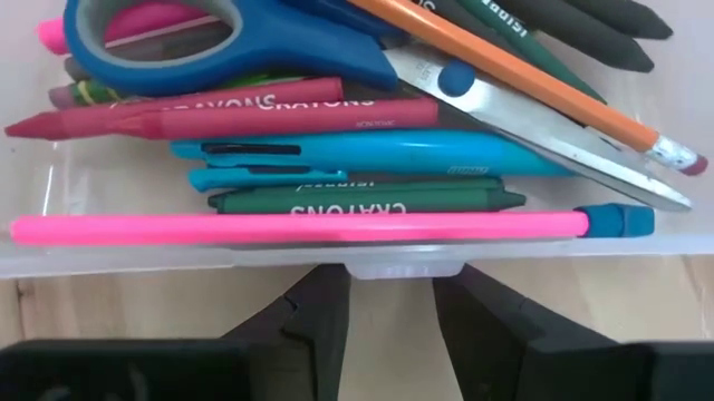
Suppose the scissors at (336, 50) and the orange pencil at (524, 82) swapped spots. In the image, which side of the scissors at (336, 50) would the orange pencil at (524, 82) then be on: right or left? Answer: Left
If a flashlight at the orange pencil at (524, 82) were aimed straight at the scissors at (336, 50), which way across the photo would its beam point, left or right? Answer: Left
